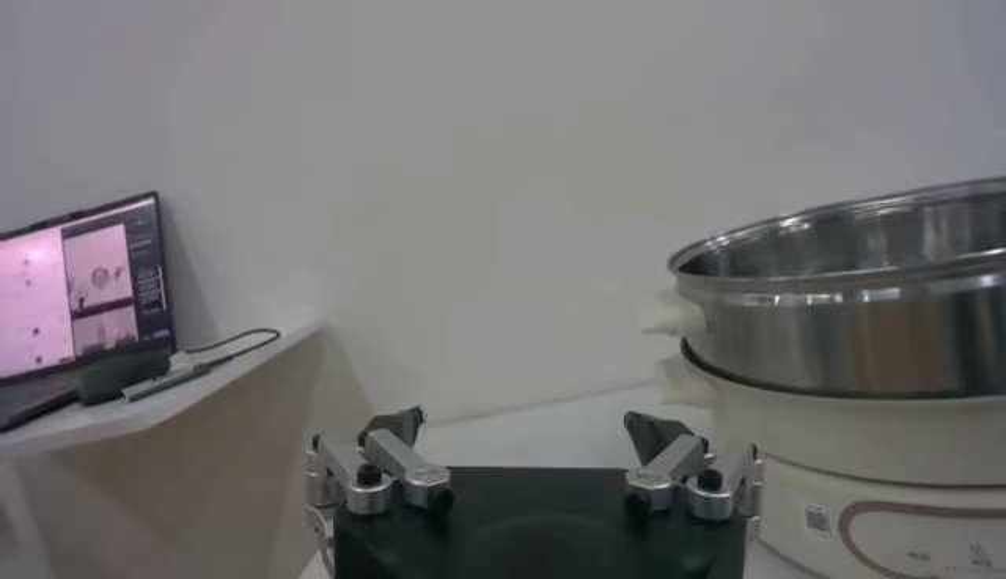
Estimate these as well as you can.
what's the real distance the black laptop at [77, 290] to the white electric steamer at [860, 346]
102.3 centimetres
